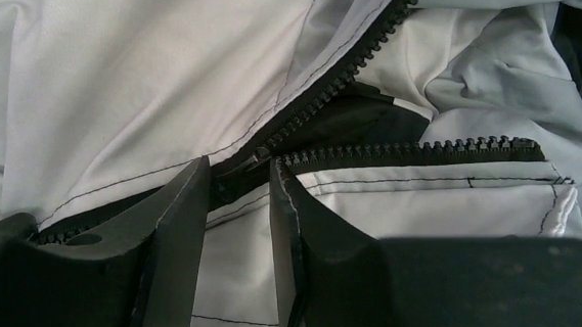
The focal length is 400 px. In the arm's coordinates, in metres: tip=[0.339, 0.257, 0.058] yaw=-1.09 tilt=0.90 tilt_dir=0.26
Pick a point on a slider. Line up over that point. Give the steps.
Slider: pixel (248, 161)
Spot straight below the gripper: (236, 167)
Gap right in the picture ≈ 0.005 m
Gap up in the picture ≈ 0.002 m
Picture right, in the arm's axes = (cos(yaw), sin(yaw)) = (cos(-1.09), sin(-1.09)) = (0.462, -0.887)
Picture up, in the arm's axes = (-sin(yaw), cos(yaw)) = (0.887, 0.462)
Move = gap right * picture right + gap up * picture up = 0.005 * (0.462, -0.887) + 0.002 * (0.887, 0.462) = (0.004, -0.004) m
Goal = tip + move = (0.339, 0.257) + (0.004, -0.004) = (0.343, 0.253) m
Length of the move = sqrt(0.004^2 + (-0.004)^2) = 0.006 m
Lined up to begin with (within 0.02 m)? 0.006 < 0.02, so yes
